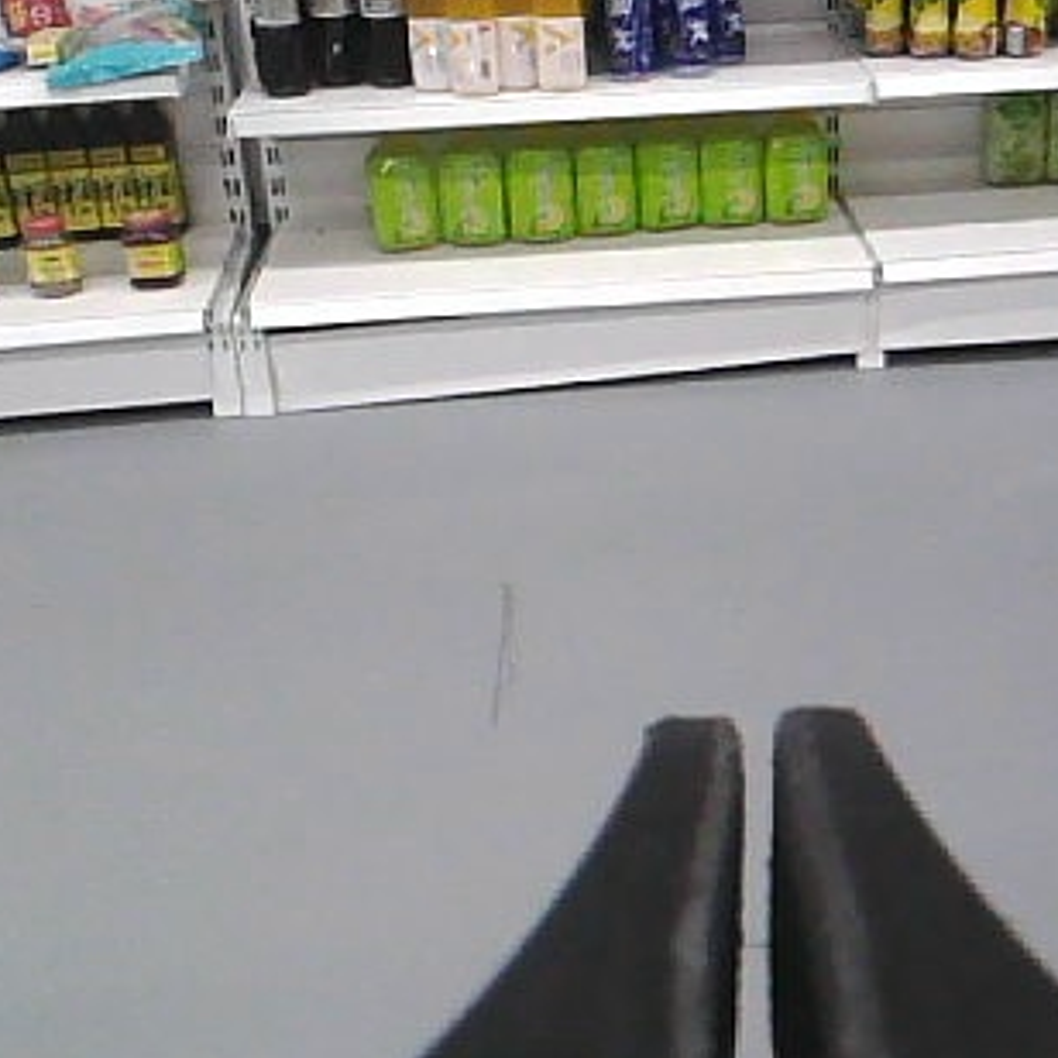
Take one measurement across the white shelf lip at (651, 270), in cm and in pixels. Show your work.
Actual size ≈ 87.8 cm
Endpoints: (258, 281), (869, 265)
Size in the image = √((869 − 258)² + (281 − 265)²) = 611 px
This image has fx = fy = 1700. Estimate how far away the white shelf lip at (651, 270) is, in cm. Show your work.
Distance from the camera = focal length × actual size / size in the image = 1700 × 87.8 / 611 = 244.3 cm
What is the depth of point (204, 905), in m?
1.514
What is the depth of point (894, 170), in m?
2.741
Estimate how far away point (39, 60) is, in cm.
233.4
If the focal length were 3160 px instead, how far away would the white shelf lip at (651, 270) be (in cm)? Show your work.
Distance from the camera = focal length × actual size / size in the image = 3160 × 87.8 / 611 = 454.1 cm
